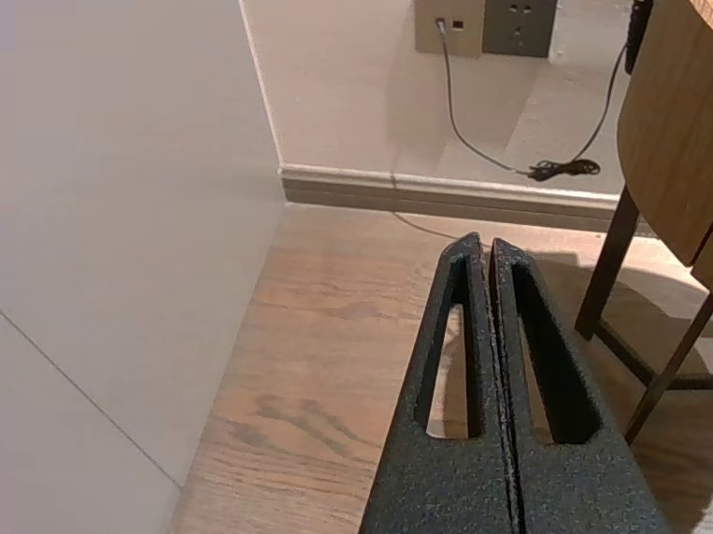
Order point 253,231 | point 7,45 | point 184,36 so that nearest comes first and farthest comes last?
1. point 7,45
2. point 184,36
3. point 253,231

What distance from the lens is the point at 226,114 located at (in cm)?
81.6

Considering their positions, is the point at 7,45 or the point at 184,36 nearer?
the point at 7,45

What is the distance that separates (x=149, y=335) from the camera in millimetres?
705

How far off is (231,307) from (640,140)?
64.1 centimetres

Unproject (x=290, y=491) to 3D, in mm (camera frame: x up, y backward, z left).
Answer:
(-286, -782, 82)

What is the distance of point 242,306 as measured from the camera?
94.6cm

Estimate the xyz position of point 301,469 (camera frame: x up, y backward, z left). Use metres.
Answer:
(-0.263, -0.798, 0.069)

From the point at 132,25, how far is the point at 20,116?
16.4cm

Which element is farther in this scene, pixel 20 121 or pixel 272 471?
pixel 272 471

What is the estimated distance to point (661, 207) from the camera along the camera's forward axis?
395 mm

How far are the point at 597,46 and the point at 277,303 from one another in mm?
584

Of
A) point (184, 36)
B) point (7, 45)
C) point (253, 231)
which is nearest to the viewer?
point (7, 45)

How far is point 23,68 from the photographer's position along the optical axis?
49.2 cm

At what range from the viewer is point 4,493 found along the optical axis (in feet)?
1.718

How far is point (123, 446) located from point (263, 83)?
0.520m

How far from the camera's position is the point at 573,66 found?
0.746 m

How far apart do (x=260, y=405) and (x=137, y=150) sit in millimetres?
388

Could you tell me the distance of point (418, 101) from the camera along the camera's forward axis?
2.797ft

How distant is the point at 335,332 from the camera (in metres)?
0.916

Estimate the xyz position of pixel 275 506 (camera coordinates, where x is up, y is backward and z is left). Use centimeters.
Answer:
(-30.1, -77.4, 10.0)

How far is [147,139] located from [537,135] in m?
0.511
